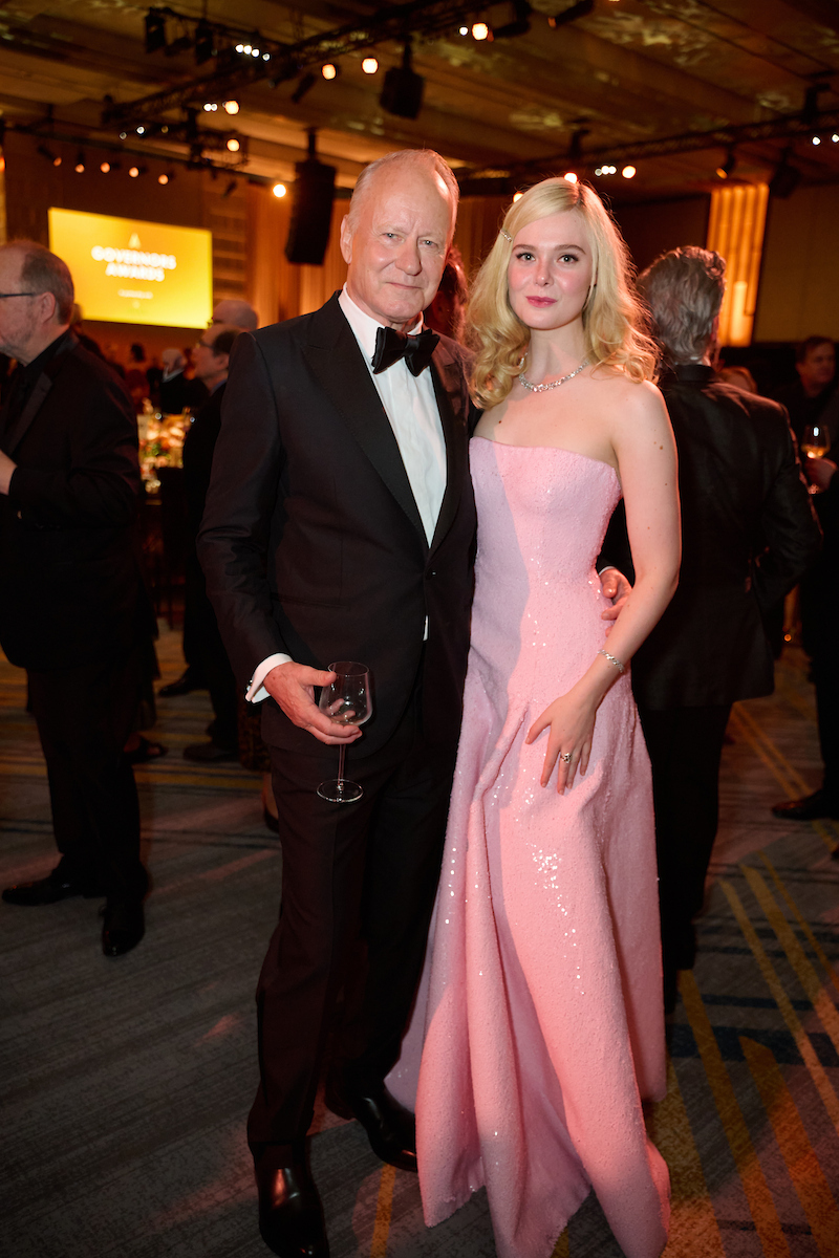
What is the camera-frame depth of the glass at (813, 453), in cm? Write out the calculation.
Opposite edges: (815, 424), (815, 495)
Real size parallel to the image plane: about 22.1 cm
Apparent size = 495 - 424 = 71 px
Focal length: about 980 px
Distance from the camera = focal length * real size / apparent size = 980 * 22.1 / 71 = 305.0 cm
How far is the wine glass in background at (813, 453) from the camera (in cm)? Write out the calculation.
Opposite edges: (815, 424), (815, 494)
Real size parallel to the image plane: about 22.1 cm
Apparent size = 494 - 424 = 70 px
Distance from the camera = focal length * real size / apparent size = 980 * 22.1 / 70 = 309.4 cm
